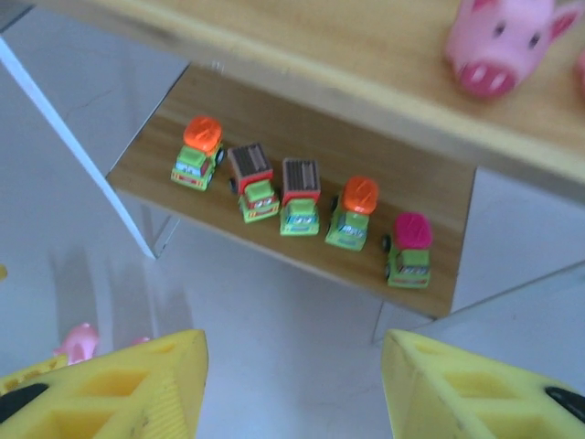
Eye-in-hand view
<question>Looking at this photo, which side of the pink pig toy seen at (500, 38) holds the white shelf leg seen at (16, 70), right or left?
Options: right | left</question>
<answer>left</answer>
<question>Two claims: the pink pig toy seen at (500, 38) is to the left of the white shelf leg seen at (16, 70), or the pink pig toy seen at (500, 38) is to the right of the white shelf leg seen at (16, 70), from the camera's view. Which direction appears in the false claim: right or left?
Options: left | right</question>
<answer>left</answer>
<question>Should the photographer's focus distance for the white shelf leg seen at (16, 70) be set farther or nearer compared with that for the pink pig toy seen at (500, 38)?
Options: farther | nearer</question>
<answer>farther</answer>
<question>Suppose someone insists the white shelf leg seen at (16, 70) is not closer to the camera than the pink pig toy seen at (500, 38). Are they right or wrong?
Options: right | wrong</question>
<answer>right</answer>
